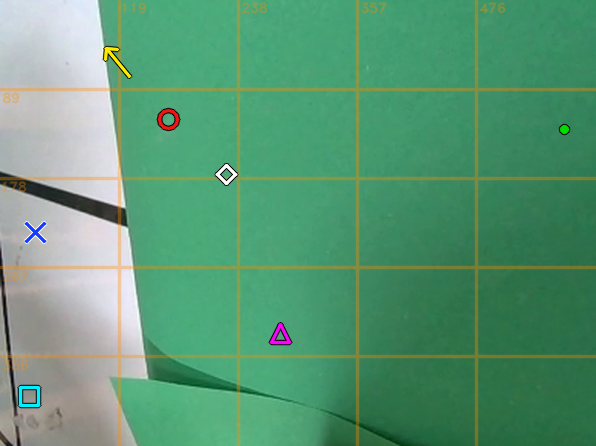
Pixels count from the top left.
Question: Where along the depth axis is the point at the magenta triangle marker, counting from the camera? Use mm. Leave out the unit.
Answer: 97

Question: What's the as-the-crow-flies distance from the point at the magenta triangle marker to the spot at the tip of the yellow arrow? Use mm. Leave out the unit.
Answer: 71

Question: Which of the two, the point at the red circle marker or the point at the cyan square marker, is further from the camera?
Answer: point at the cyan square marker

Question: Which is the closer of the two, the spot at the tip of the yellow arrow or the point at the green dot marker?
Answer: point at the green dot marker

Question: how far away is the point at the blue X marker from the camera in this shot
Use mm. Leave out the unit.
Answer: 170

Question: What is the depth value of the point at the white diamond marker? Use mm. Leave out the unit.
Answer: 103

